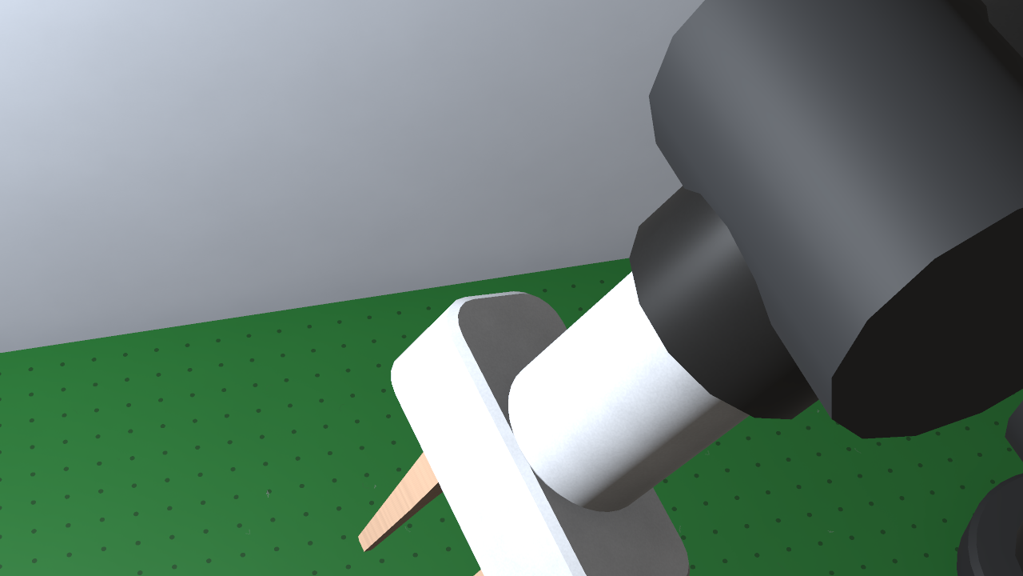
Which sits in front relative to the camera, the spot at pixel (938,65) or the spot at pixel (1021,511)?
the spot at pixel (938,65)
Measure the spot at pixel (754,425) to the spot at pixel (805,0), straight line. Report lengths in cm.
about 63.2 centimeters
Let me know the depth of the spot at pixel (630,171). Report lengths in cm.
about 101.6 centimeters
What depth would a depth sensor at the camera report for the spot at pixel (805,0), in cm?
about 40.1 centimeters
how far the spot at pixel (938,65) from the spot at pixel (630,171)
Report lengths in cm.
about 63.6 centimeters
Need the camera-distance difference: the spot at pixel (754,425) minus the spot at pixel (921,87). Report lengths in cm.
about 62.8 centimeters
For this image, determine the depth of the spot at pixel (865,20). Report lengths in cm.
about 39.1 centimeters
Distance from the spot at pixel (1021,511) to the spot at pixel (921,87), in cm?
about 62.1 centimeters
